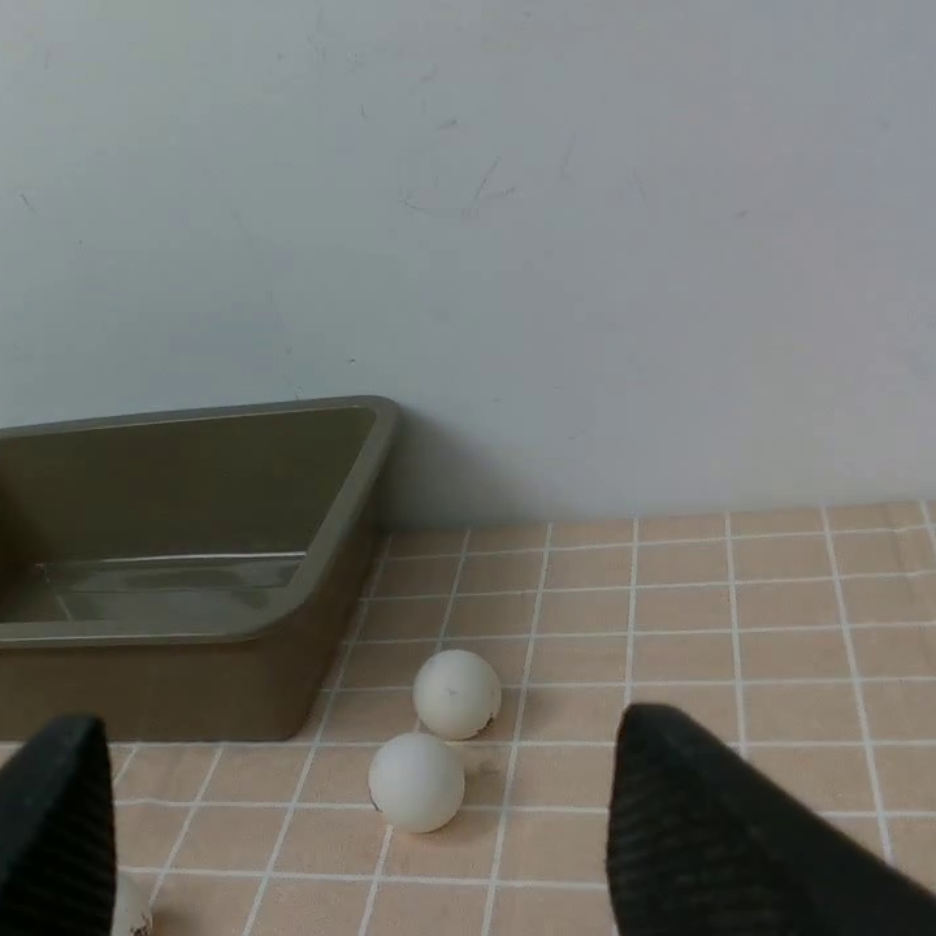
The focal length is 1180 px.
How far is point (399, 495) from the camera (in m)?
0.705
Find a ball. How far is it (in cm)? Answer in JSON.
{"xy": [417, 781], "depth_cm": 47.3}
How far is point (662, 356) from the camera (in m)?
0.614
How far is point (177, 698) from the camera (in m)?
0.551
